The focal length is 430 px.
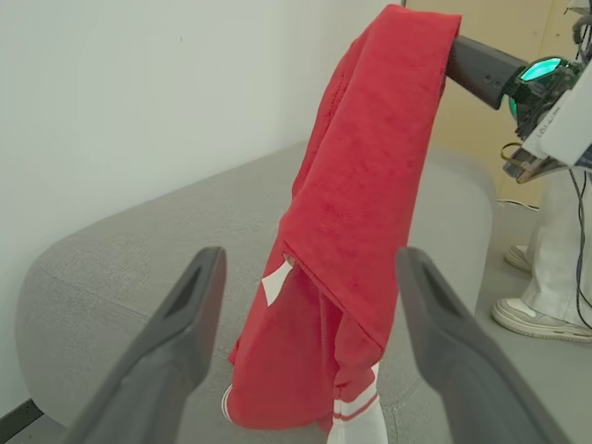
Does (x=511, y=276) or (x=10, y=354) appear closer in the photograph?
(x=10, y=354)

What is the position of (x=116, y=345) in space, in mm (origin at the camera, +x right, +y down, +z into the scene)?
(-194, 134, 480)

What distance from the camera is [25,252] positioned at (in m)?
0.630

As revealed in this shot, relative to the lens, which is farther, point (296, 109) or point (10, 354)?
point (296, 109)

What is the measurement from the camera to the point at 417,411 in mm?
426

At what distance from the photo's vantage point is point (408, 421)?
417 mm

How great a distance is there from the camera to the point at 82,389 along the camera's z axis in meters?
0.510

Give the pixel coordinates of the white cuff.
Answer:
(363,437)

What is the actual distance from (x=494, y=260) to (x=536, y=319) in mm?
349

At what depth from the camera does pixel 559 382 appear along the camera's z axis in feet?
2.942

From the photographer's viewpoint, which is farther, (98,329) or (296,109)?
(296,109)

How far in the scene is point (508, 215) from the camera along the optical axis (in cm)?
171.9

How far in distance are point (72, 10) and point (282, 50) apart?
0.557 meters

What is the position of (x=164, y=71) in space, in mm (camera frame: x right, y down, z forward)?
(-226, -259, 734)

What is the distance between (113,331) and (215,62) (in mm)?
562

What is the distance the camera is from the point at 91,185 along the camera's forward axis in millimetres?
691

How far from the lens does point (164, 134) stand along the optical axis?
787 mm

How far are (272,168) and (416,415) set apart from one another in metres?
0.601
